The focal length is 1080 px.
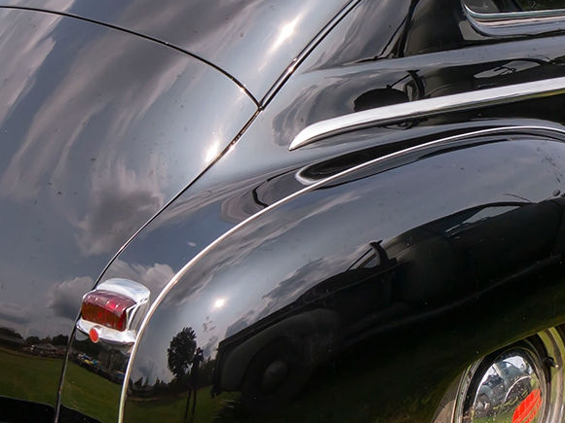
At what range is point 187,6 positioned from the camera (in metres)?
2.47

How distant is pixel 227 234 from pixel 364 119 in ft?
1.57

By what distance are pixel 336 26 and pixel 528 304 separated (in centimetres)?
75

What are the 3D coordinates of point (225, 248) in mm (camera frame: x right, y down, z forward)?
(-107, 69, 2088)

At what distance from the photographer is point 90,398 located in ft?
6.90

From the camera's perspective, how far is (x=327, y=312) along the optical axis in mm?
2066

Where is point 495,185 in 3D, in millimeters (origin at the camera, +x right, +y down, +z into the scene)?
(469, -58, 2363)

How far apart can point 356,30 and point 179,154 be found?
1.64 feet

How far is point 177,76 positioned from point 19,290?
56 cm

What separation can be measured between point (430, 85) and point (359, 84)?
0.19 metres

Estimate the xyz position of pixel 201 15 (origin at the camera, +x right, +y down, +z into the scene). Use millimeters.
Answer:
(-183, -446, 2448)

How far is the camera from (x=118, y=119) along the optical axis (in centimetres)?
234

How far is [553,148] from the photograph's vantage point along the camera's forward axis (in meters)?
2.54

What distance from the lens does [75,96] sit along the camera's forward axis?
2.42 meters

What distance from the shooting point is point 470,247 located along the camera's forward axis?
2.27 m

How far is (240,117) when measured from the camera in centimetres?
231

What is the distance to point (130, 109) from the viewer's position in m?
2.35

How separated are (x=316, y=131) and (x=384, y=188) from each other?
0.22 metres
